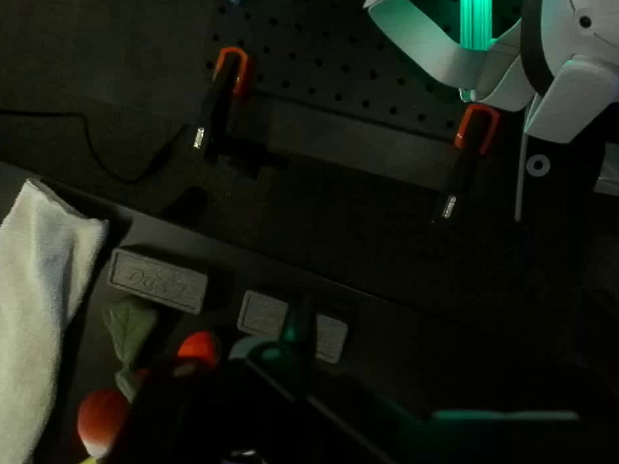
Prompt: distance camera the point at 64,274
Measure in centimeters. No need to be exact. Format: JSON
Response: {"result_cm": 63}

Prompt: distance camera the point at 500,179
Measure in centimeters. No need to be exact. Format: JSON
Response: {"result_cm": 50}

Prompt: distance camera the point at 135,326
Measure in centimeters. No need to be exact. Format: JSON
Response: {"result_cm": 60}

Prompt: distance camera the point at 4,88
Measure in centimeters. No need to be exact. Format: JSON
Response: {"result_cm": 155}

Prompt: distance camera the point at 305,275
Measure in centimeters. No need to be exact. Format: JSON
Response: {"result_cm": 57}

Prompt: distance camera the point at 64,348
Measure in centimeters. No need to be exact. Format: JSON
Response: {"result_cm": 68}

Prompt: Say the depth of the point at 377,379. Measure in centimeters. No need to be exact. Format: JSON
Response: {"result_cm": 56}

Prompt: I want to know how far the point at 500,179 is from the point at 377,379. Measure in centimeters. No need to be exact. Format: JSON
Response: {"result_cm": 26}

